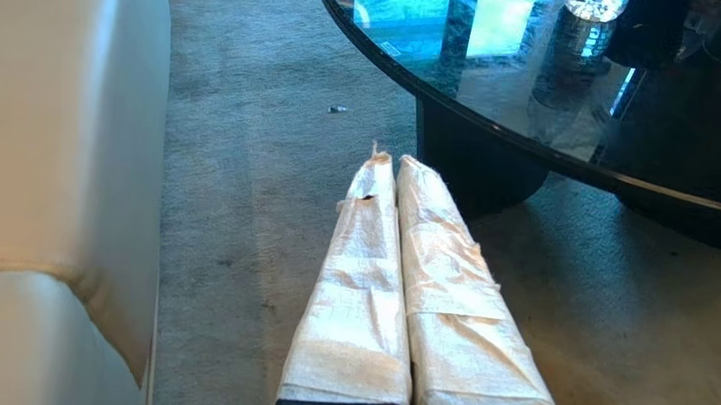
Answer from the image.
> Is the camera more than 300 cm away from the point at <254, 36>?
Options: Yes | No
No
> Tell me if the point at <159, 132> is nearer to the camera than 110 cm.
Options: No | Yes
Yes
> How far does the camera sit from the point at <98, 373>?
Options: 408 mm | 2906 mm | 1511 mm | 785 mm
408 mm
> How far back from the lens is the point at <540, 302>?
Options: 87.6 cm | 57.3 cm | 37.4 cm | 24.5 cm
87.6 cm
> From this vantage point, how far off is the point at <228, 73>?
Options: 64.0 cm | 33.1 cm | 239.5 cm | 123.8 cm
123.8 cm
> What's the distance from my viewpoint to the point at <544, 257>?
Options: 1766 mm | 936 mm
936 mm
